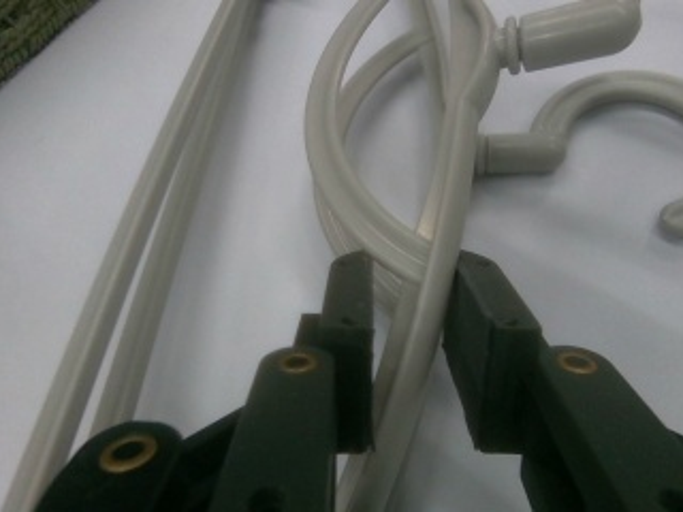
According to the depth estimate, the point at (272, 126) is 18.8 cm from the camera.
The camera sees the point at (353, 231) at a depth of 11.3 cm.
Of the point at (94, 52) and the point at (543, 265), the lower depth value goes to the point at (543, 265).
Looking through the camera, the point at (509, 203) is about 14.7 cm away.
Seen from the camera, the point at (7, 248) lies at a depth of 19.4 cm.
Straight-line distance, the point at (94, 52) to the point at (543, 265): 23.8 cm.
